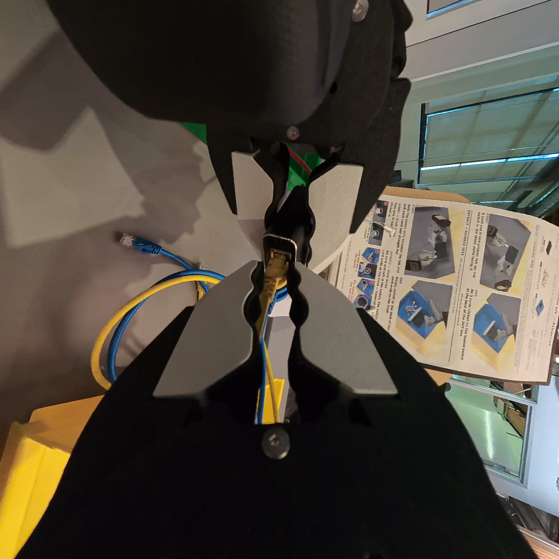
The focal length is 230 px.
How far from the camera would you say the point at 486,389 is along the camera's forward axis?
303.1 centimetres

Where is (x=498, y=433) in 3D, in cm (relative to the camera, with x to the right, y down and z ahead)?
(303.0, 213.5, 324.8)

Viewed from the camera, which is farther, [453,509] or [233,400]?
[233,400]

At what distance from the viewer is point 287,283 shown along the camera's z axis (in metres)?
0.14

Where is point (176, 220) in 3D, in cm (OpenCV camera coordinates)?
(-12.9, -7.4, 29.4)

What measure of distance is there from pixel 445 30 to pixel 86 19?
150.62 inches

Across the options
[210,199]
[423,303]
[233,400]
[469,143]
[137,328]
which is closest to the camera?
[233,400]

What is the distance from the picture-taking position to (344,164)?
0.385 ft

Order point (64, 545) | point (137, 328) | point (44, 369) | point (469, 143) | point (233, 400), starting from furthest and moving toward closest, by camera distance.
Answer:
point (469, 143)
point (137, 328)
point (44, 369)
point (233, 400)
point (64, 545)

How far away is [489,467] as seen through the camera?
299.2cm

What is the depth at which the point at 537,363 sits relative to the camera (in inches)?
16.54

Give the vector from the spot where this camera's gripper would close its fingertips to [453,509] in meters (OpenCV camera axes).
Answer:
(0.032, 0.047, -0.104)

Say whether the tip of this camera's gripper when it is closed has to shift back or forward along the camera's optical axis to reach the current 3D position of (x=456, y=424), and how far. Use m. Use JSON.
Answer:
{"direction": "back", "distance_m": 0.088}

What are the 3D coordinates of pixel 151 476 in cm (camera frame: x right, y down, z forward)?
(-2.5, 3.8, 4.5)

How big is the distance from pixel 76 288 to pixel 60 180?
93 millimetres

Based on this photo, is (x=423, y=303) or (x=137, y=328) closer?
(x=137, y=328)

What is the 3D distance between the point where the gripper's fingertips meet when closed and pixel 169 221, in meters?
0.20

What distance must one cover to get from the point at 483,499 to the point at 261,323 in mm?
97

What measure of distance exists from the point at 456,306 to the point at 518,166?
236.68 inches

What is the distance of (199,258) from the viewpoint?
1.088ft

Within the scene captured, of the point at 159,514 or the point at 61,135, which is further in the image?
the point at 61,135

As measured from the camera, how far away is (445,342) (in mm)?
396

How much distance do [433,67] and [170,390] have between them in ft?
11.93

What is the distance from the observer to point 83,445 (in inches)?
2.10

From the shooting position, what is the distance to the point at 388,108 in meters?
0.10

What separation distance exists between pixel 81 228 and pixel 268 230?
0.622ft

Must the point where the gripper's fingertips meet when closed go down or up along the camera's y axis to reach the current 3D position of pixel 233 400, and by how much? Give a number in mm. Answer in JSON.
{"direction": "down", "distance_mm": 43}
